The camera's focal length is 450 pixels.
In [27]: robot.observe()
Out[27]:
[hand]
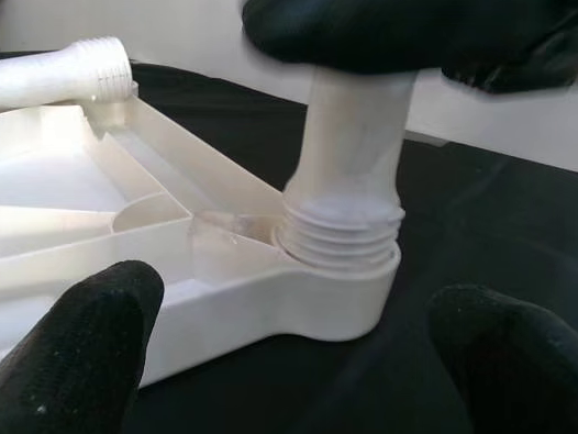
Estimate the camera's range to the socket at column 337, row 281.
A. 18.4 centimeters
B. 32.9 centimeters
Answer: A.
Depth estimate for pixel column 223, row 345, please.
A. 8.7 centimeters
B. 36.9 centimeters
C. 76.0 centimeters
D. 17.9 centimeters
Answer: D.
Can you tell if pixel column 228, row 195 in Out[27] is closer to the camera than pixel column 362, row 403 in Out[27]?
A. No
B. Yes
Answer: A.
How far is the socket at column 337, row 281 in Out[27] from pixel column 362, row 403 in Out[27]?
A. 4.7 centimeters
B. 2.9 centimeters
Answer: A.
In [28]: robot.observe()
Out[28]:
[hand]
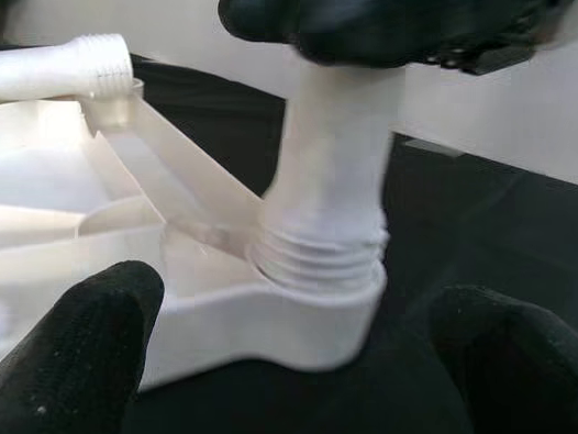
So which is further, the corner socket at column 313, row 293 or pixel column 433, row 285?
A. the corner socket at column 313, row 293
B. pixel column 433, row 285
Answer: B.
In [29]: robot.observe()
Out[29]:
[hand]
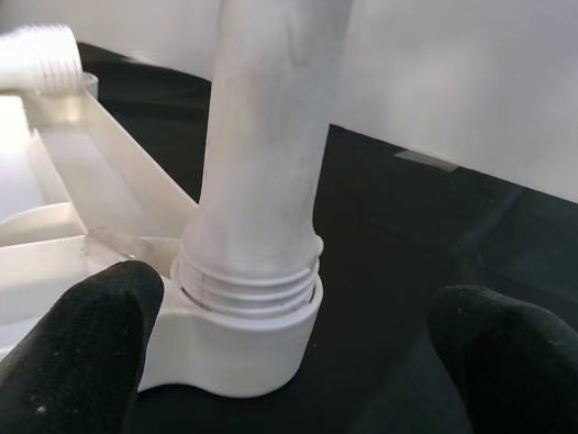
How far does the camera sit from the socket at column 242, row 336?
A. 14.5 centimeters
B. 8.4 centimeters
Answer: A.
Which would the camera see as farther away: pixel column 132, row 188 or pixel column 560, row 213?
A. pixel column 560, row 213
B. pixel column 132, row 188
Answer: A.
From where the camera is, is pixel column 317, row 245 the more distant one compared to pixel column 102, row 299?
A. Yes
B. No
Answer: A.
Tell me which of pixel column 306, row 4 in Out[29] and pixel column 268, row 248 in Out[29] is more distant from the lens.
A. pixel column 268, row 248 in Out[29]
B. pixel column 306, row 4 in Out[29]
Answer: A.
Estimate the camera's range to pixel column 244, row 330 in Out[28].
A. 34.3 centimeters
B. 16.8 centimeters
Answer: B.
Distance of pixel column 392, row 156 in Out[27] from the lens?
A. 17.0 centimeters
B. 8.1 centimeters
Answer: A.
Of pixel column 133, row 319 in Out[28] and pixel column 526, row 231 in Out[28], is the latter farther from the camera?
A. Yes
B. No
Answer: A.
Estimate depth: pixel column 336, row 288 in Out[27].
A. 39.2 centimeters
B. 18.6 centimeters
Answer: B.
